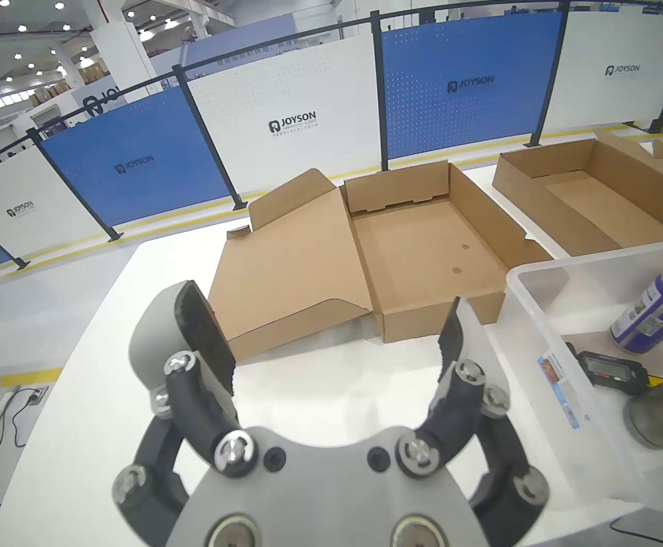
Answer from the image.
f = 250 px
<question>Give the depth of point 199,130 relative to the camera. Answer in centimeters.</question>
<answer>201.6 centimeters</answer>
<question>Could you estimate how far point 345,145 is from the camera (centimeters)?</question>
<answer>221.9 centimeters</answer>
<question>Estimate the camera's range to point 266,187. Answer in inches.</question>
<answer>95.8 inches</answer>
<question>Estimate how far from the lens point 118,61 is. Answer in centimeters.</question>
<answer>218.4 centimeters</answer>
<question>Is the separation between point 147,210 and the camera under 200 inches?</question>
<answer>Yes</answer>
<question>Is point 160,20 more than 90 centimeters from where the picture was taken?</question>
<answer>Yes</answer>
